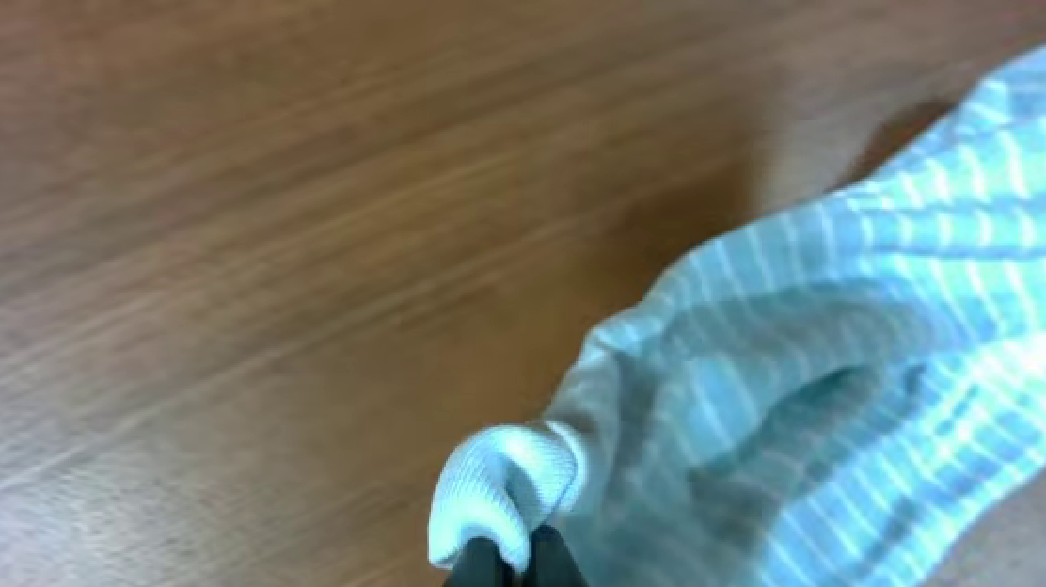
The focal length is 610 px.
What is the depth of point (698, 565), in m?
0.180
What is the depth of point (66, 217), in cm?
17.1
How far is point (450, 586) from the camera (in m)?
0.073
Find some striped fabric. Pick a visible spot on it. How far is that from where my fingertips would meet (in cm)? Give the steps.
Where the fingertips would meet: at (516, 556), depth ≈ 9.5 cm
Striped fabric: at (853, 369), depth ≈ 19.8 cm
Ahead = object depth - fingertip depth = 19.8 - 9.5 = 10.3 cm
Right of the fingertips ≈ 10.9 cm
Down from the fingertips ≈ -2.4 cm
Distance = √(ahead² + right² + down²) = √(10.3² + 10.9² + (-2.4)²) = 15.2 cm
